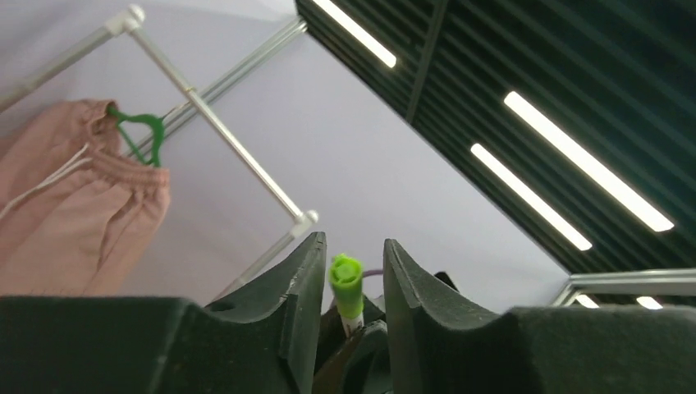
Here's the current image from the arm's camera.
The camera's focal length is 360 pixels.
**Question:** Which of these is closer to the viewer: the spot at [629, 234] or the green cap at [346, 284]?
**Answer:** Of the spot at [629, 234] and the green cap at [346, 284], nearest the camera position is the green cap at [346, 284].

**Question:** Length of the straight line joining the spot at [438, 184] and the green cap at [346, 284] (mm)?
**Answer:** Taking depth into account, the spot at [438, 184] and the green cap at [346, 284] are 831 mm apart.

**Question:** camera to the spot at [392, 212] distance pls
Give it in mm.
**Answer:** The camera sees the spot at [392, 212] at a depth of 899 mm.

**Question:** Between the spot at [549, 194] and the spot at [452, 250], which is further from where the shot was taken?
**Answer:** Comparing how far the spot at [452, 250] and the spot at [549, 194] are from the camera, the farther is the spot at [549, 194].

**Question:** What's the as-the-crow-flies distance from the spot at [549, 194] to the spot at [452, 250] (mm)?
**Answer:** The vector from the spot at [549, 194] to the spot at [452, 250] has a length of 1993 mm.

**Question:** Between the spot at [438, 184] and the spot at [568, 156], which is at greater depth?
**Answer:** Between the spot at [438, 184] and the spot at [568, 156], the more distant from the lens is the spot at [568, 156].

**Question:** How far is it from the spot at [487, 238] over to the spot at [629, 234] (mm)?
**Answer:** distance from the spot at [487, 238] to the spot at [629, 234] is roughly 1876 mm

